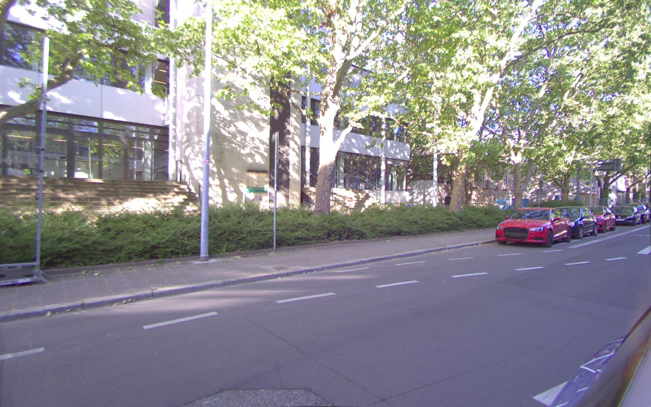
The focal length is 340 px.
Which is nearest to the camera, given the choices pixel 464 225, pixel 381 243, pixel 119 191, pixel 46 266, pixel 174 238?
pixel 46 266

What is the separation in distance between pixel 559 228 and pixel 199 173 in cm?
1562

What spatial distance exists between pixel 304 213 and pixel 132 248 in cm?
588

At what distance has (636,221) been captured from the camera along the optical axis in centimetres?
2462

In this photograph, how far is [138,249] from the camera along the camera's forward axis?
288 inches

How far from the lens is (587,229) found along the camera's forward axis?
15.5m

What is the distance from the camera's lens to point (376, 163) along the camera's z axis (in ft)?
120

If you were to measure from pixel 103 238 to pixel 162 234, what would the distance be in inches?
46.5

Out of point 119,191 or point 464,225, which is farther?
point 464,225

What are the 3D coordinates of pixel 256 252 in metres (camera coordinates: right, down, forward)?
(-1.74, 1.37, 9.03)

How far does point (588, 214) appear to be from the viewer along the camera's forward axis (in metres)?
15.5

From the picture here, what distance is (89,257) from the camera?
681 cm

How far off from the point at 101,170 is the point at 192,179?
5.49 m

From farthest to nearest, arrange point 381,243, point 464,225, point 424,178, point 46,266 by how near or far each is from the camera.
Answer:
1. point 424,178
2. point 464,225
3. point 381,243
4. point 46,266

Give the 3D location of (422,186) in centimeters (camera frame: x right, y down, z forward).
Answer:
(1322, -164, 4394)

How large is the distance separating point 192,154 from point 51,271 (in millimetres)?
10871

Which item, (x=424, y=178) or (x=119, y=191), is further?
(x=424, y=178)

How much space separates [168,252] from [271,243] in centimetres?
274

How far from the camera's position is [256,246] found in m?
9.08

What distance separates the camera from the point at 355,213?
1415 centimetres

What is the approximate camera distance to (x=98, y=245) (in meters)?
6.96

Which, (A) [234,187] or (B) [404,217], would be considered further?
(A) [234,187]

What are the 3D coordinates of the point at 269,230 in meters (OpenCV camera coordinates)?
(-1.45, 0.85, 9.51)
